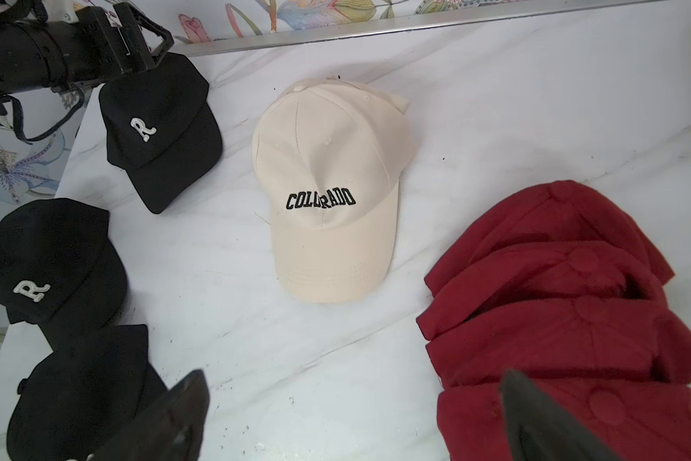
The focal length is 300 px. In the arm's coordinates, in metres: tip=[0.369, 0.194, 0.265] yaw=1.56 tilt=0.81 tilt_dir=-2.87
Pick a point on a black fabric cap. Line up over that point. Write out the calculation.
Black fabric cap: at (91, 386)
Where the gripper would land: (418, 343)
Error right in the picture ≈ -0.375 m
Error up in the picture ≈ -0.051 m
Picture right, in the arm's axes = (cos(yaw), sin(yaw)) = (cos(1.56), sin(1.56)) = (0.011, 1.000)
Picture up, in the arm's axes = (-sin(yaw), cos(yaw)) = (-1.000, 0.011)
Move = error right × picture right + error up × picture up = -0.375 × (0.011, 1.000) + (-0.051) × (-1.000, 0.011) = (0.047, -0.376) m
New position = tip + move = (0.369, 0.194) + (0.047, -0.376) = (0.416, -0.182) m
Distance to move = √(0.047² + (-0.376)²) = 0.379 m
Lined up already (within 0.02 m)? 0.379 ≥ 0.02, so no
